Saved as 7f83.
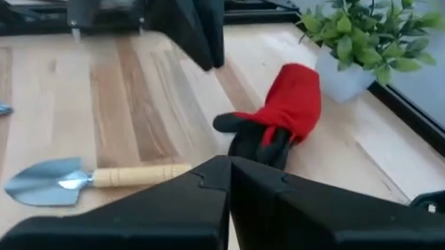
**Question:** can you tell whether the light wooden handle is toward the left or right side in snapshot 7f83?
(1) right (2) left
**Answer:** (2) left

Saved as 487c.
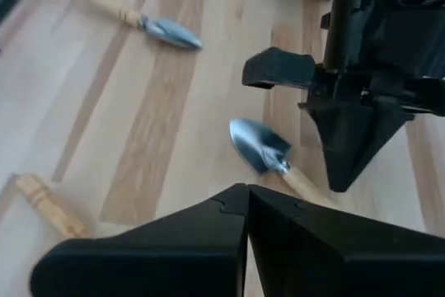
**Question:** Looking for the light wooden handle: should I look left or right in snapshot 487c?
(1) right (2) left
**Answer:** (1) right

